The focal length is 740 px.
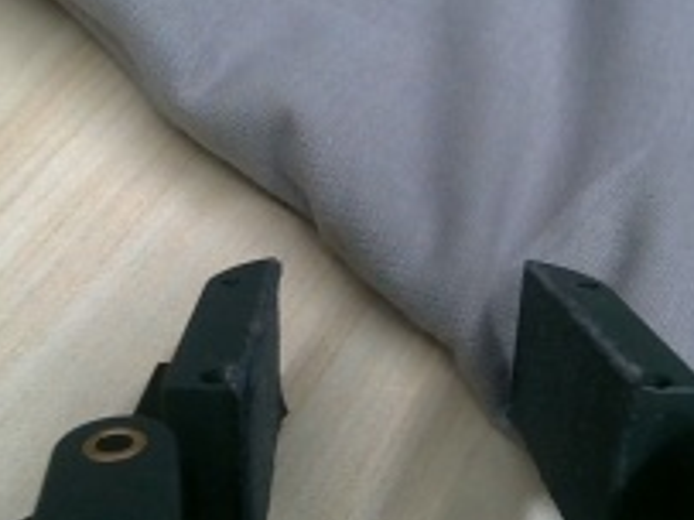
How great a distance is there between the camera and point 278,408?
10.8 centimetres

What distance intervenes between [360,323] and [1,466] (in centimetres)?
5.6

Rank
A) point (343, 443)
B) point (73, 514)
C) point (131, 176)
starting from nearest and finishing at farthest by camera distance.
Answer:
point (73, 514)
point (343, 443)
point (131, 176)

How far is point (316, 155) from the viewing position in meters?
0.126

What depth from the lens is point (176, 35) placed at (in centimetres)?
13.4

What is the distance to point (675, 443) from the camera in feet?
0.230

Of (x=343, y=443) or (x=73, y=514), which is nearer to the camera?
(x=73, y=514)

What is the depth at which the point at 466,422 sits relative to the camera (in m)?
0.112

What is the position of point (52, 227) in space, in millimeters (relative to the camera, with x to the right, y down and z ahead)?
(-49, -5, 122)

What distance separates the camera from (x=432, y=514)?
0.105 m

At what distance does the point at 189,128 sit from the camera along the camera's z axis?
132 millimetres

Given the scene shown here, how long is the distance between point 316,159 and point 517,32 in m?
0.047

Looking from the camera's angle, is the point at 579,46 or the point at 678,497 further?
the point at 579,46

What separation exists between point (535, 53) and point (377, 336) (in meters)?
0.061

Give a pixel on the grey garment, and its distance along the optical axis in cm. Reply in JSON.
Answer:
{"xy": [668, 70], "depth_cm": 13.6}

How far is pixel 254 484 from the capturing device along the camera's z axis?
0.074 m

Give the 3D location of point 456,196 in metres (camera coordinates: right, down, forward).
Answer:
(0.016, -0.009, 0.110)

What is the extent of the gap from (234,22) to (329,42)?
1.7 cm
